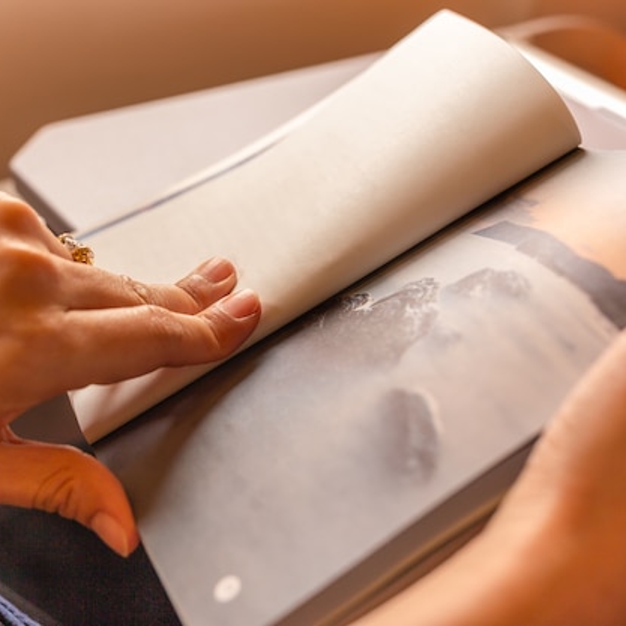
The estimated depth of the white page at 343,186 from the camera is 54 cm.
